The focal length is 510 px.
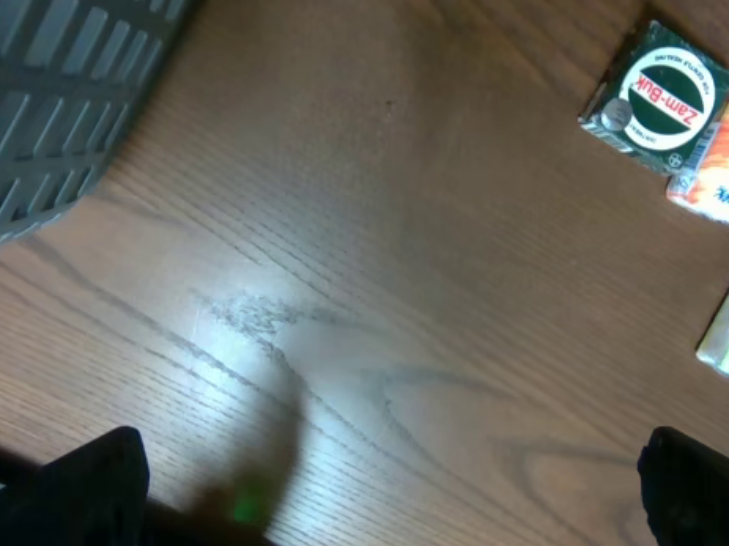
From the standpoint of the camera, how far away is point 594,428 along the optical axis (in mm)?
351

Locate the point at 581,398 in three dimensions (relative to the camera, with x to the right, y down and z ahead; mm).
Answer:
(151, 88, 346)

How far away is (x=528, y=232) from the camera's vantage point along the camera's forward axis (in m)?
0.32

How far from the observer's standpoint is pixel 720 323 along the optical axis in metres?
0.32

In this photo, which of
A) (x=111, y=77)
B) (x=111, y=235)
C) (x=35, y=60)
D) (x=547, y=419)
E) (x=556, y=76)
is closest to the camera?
(x=35, y=60)

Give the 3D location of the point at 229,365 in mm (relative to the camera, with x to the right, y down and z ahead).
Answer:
(-90, 62, 345)

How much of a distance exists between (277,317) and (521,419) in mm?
182

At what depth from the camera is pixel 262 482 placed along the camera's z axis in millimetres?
365

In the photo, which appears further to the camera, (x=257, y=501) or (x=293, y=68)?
(x=257, y=501)

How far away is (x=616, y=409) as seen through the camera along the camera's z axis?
0.35 metres

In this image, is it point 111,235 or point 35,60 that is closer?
point 35,60

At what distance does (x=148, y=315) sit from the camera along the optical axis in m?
0.34

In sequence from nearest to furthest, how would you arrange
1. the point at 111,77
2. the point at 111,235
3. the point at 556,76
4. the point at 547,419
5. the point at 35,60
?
the point at 35,60 < the point at 111,77 < the point at 556,76 < the point at 111,235 < the point at 547,419

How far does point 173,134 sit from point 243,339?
0.441 feet

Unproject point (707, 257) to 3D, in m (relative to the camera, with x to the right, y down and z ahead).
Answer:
(0.226, -0.010, 0.323)

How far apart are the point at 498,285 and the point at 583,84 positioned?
0.437ft

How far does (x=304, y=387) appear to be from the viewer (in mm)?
348

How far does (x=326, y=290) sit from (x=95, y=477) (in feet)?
0.82

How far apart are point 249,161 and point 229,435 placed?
0.19m

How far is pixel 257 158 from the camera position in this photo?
1.035 ft

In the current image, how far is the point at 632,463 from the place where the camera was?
35.7 cm

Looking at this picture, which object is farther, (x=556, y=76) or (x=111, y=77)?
(x=556, y=76)

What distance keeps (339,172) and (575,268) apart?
0.16 meters
